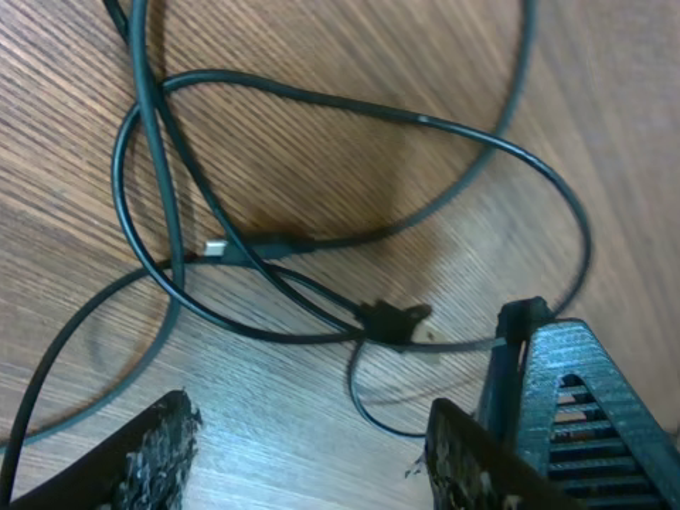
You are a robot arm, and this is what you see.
**Of pixel (638, 354) and pixel (43, 261), which has the smaller depth?**
It's pixel (43, 261).

**For my depth test, please say which of pixel (393, 320) and pixel (459, 82) is the farther object.**
That would be pixel (393, 320).

**Is pixel (611, 346) further away from the camera than pixel (329, 142)? Write 1 for yes and 0 for no.**
1

**Distance of pixel (479, 184) from the lens? A rough figure will do.**
It's 20 centimeters away.

**How far apart are pixel (393, 320) and pixel (479, 184) in real space, point to point? A rough figure will do.**
That's roughly 7 centimeters.

